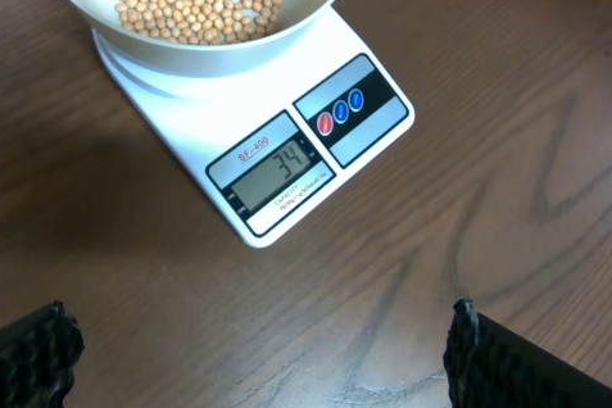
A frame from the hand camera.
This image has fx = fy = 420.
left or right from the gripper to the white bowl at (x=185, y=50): Left
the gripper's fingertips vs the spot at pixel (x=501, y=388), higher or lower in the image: Higher
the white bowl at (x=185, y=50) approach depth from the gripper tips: 12.9 centimetres
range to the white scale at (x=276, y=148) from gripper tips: 18.5 centimetres
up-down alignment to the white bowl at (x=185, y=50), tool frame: 4.4 centimetres up
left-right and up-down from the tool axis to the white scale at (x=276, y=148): 0.7 centimetres right / 2.5 centimetres down
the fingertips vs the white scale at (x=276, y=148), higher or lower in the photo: Lower
